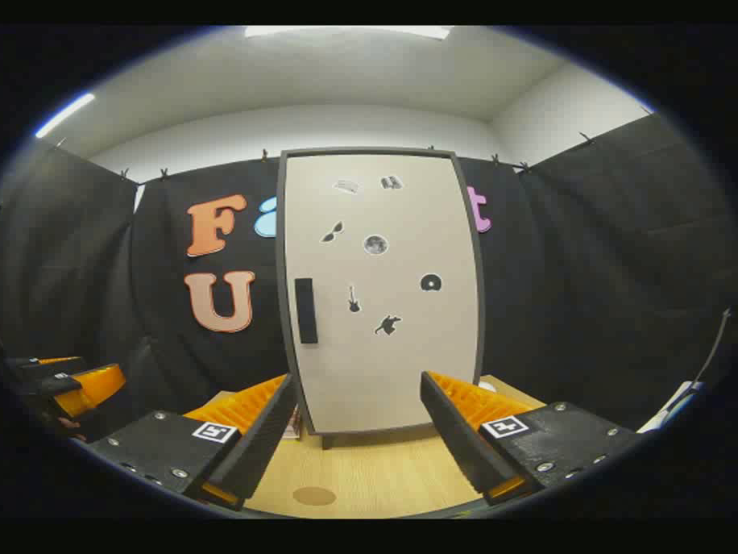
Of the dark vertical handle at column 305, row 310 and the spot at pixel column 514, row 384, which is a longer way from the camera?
the spot at pixel column 514, row 384
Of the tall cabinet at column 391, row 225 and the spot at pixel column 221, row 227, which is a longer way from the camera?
the spot at pixel column 221, row 227
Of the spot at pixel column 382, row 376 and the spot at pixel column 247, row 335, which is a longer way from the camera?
the spot at pixel column 247, row 335
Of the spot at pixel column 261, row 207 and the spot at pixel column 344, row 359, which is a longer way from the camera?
the spot at pixel column 261, row 207
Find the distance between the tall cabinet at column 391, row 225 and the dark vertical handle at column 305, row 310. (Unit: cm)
about 25.8 cm
